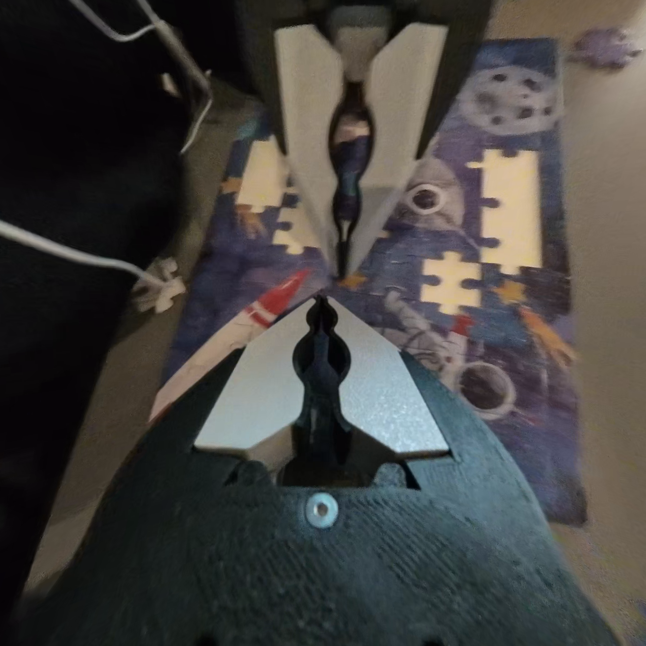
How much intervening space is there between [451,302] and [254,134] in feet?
0.592

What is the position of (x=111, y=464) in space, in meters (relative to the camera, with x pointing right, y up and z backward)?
(-0.113, -0.076, -0.145)

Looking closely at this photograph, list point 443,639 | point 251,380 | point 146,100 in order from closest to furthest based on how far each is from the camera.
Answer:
1. point 443,639
2. point 251,380
3. point 146,100

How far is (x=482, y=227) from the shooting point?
16.3cm

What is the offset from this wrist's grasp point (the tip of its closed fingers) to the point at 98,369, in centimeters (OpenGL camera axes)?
(-13.6, -4.3, -1.1)

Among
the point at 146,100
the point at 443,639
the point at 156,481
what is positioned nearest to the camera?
the point at 443,639

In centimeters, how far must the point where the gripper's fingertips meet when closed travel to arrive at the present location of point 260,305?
3.8

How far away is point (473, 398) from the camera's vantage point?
139 millimetres

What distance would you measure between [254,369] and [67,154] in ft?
0.510

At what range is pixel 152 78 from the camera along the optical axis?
17.8 cm

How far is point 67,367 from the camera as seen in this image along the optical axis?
0.148 m

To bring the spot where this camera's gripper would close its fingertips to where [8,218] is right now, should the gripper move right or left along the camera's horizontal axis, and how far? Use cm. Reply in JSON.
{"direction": "left", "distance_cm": 13.5}

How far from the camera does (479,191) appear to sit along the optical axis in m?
0.169

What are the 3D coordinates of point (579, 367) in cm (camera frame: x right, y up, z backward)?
(13.1, -2.3, -13.8)

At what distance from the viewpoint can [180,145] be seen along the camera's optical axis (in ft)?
0.648

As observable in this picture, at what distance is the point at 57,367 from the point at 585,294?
28.5 centimetres

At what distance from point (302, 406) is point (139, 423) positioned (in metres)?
0.125

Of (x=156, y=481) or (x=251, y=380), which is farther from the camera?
(x=251, y=380)

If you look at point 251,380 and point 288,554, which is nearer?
point 288,554

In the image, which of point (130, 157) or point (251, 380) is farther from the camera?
point (130, 157)

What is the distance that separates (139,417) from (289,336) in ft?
0.368

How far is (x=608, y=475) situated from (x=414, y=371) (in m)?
0.123

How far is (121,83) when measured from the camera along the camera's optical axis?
0.160 metres

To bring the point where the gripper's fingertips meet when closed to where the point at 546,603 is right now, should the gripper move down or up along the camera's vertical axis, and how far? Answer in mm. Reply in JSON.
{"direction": "down", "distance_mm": 56}

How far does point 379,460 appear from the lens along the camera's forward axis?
0.067 m

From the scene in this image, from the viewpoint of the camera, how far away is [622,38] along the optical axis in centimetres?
19.1

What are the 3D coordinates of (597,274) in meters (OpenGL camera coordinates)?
(0.152, 0.027, -0.150)
